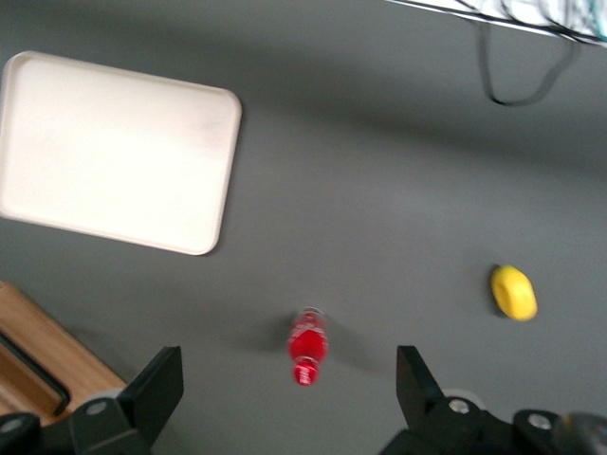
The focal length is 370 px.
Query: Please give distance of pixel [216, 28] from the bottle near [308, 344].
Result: Around 50.2 cm
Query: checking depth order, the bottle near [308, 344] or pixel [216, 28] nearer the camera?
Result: The bottle near [308, 344]
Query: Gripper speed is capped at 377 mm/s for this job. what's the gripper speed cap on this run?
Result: 377 mm/s
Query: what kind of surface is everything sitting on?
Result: a plain grey flat surface
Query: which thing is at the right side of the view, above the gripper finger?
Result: a small yellow rounded object
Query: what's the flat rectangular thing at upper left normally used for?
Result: It's a tray, normally used for holding or carrying items.
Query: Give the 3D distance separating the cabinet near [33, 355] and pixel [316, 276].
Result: Around 44.6 cm
